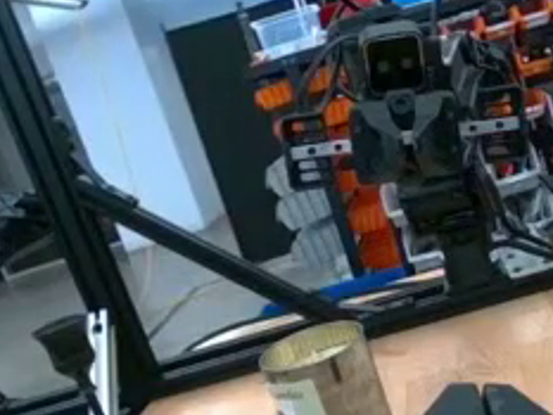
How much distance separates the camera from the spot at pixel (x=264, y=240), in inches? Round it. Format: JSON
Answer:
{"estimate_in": 163}
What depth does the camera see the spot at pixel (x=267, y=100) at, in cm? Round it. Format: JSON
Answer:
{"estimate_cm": 259}
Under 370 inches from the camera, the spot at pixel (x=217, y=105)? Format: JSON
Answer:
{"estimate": true}
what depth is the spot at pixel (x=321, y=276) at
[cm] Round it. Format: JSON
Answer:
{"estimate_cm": 304}
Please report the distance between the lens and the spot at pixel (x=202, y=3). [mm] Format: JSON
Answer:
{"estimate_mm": 4369}
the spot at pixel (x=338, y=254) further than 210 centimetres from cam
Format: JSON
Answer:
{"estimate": true}
